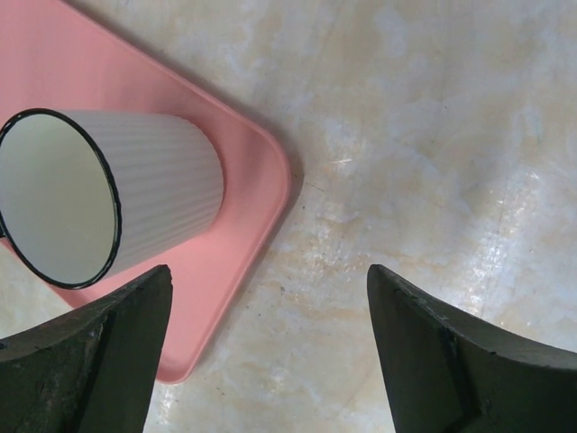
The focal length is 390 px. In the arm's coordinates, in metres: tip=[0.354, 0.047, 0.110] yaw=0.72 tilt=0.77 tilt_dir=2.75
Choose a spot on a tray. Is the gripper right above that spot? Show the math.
Tray: at (41, 59)
Spot straight below the gripper: (334, 225)
Gap right in the picture ≈ -0.237 m
Gap up in the picture ≈ 0.111 m
Picture right, in the arm's axes = (cos(yaw), sin(yaw)) = (cos(0.72), sin(0.72)) = (0.752, 0.659)
Picture up, in the arm's axes = (-sin(yaw), cos(yaw)) = (-0.659, 0.752)
Move = gap right × picture right + gap up × picture up = -0.237 × (0.752, 0.659) + 0.111 × (-0.659, 0.752) = (-0.251, -0.073) m
Target = tip + move = (0.354, 0.047) + (-0.251, -0.073) = (0.103, -0.026) m
Length of the move = √((-0.251)² + (-0.073)²) = 0.261 m
Lined up (within 0.02 m)? 0.261 ≥ 0.02, so no
